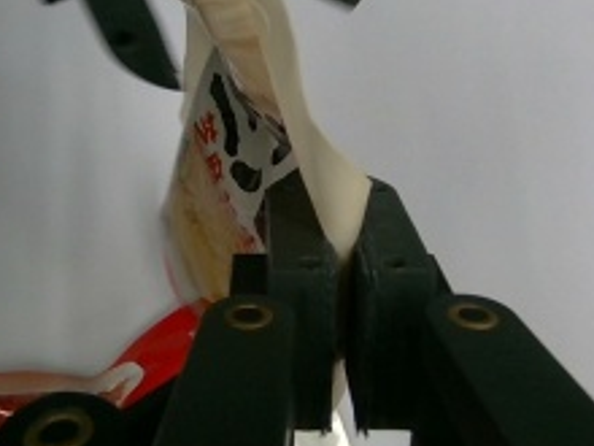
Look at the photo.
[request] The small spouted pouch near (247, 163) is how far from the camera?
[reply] approximately 0.118m
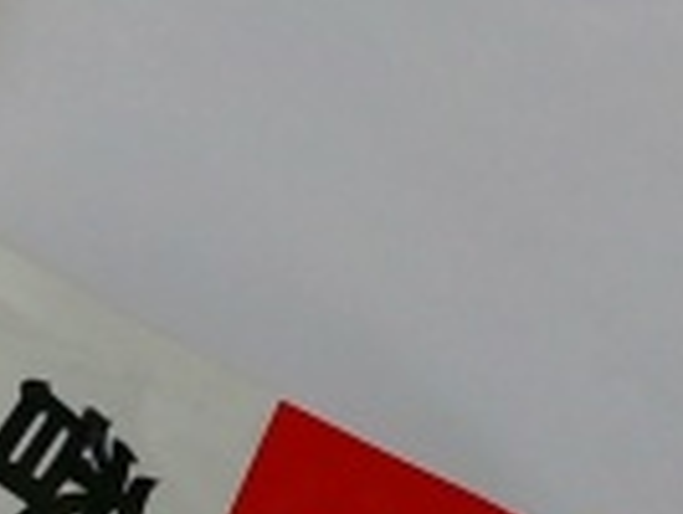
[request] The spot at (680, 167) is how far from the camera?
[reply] approximately 0.284m
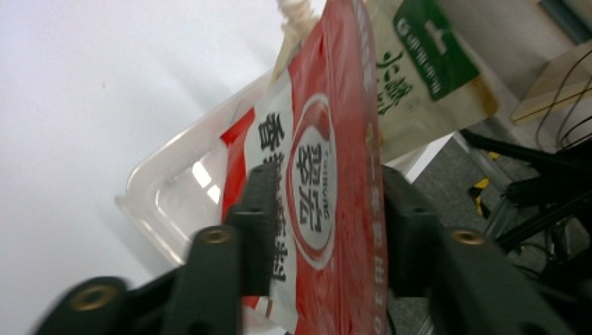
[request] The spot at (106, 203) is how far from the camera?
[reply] approximately 0.250m
